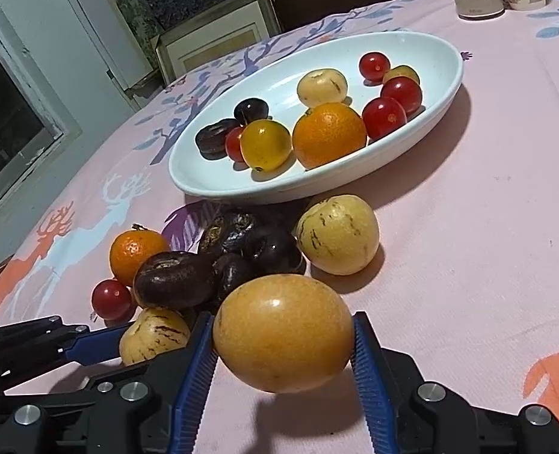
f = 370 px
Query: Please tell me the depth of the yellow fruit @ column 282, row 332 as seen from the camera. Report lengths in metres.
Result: 0.101
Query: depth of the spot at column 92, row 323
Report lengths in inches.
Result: 9.8
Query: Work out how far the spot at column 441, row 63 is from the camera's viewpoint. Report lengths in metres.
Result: 0.254
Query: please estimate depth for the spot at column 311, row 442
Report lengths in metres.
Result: 0.128
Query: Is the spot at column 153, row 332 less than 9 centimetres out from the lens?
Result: No
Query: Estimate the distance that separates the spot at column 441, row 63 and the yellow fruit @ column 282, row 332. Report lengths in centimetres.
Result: 25.6
